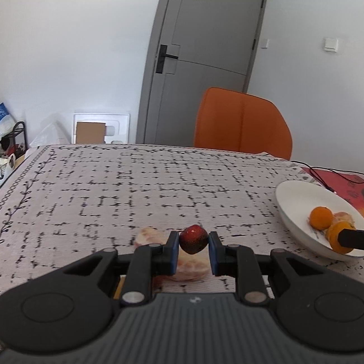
what depth is the plate located at (295, 196) at
Use cm. Answer in JSON. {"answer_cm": 34.2}
What's the range from the camera to the peeled pomelo segment located at (152, 236), in cm? Answer in JSON. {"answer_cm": 22.2}
From the camera's point of view, is the small dark red fruit located at (193, 239) more than 6 cm away? Answer in JSON. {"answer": true}
How distant is the plate located at (295, 196) from the small dark red fruit located at (193, 239), in cm? Answer in JSON. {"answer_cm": 28.4}
what is distance between the orange chair located at (241, 123) and point (190, 103)
Use cm. Answer in JSON. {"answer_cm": 92.5}
Range to the orange chair located at (241, 123), in cm? Answer in JSON. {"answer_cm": 82.5}
From where this photo was taken, how far away is point (164, 71), in cm? Answer in JSON. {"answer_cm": 146.1}
What distance separates point (111, 311) from the camera, in cm? Answer in JSON. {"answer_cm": 5.1}
